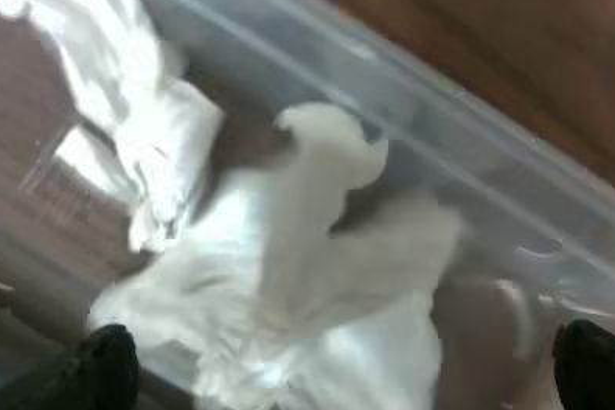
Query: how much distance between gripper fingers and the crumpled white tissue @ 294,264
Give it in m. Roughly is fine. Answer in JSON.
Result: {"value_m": 0.06}
